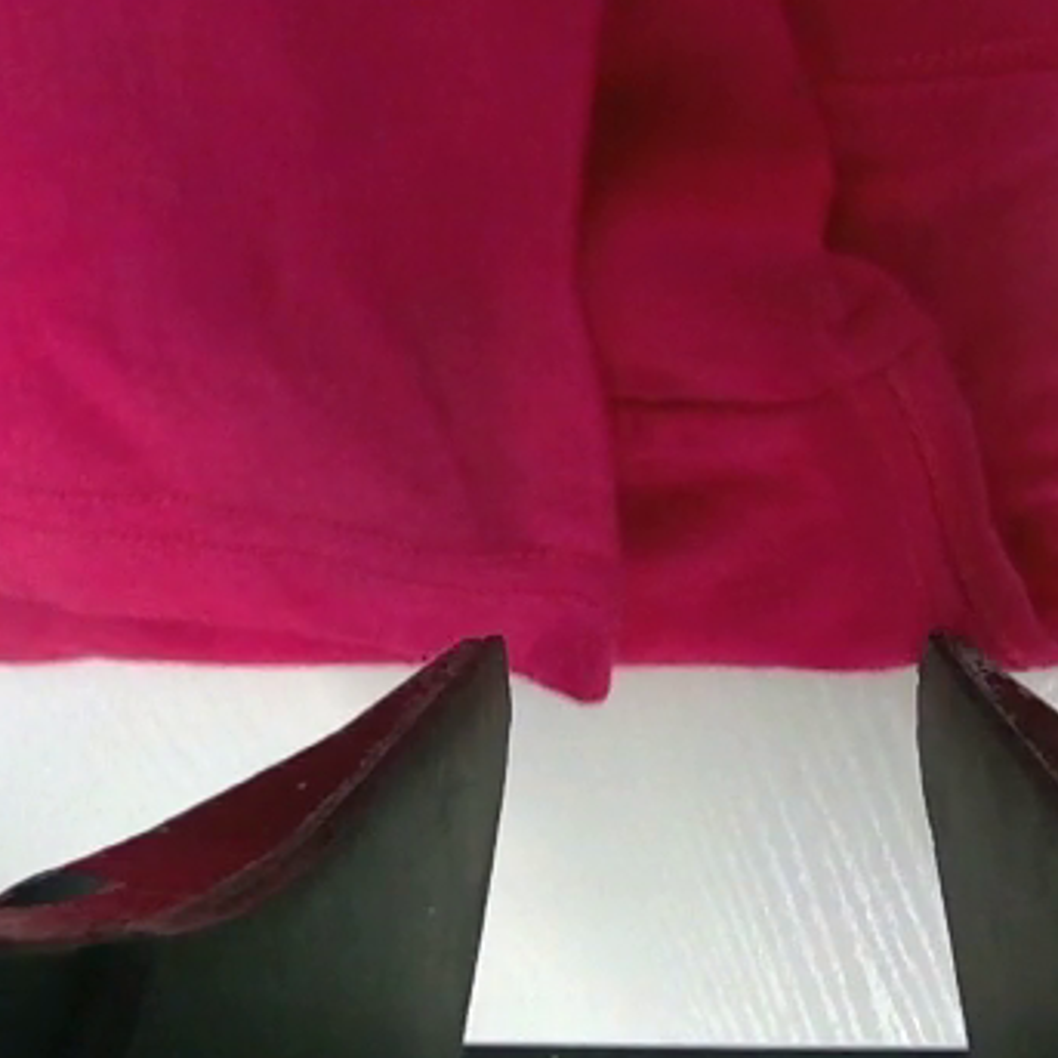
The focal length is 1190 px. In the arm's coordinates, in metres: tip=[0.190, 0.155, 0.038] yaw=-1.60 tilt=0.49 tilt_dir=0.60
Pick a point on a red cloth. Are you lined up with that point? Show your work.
Red cloth: at (313, 223)
Going straight down, the gripper lands at: (735, 586)
Error right in the image ≈ -0.054 m
Error up in the image ≈ 0.047 m
Image right, in the arm's axes = (cos(yaw), sin(yaw)) = (cos(-1.60), sin(-1.60)) = (-0.029, -1.000)
Image up, in the arm's axes = (-sin(yaw), cos(yaw)) = (1.000, -0.029)
Move = error right × image right + error up × image up = -0.054 × (-0.029, -1.000) + 0.047 × (1.000, -0.029) = (0.049, 0.053) m
Goal = tip + move = (0.190, 0.155) + (0.049, 0.053) = (0.239, 0.208) m
Distance to move = √(0.049² + 0.053²) = 0.072 m
Lined up (within 0.02 m)? 0.072 ≥ 0.02, so no
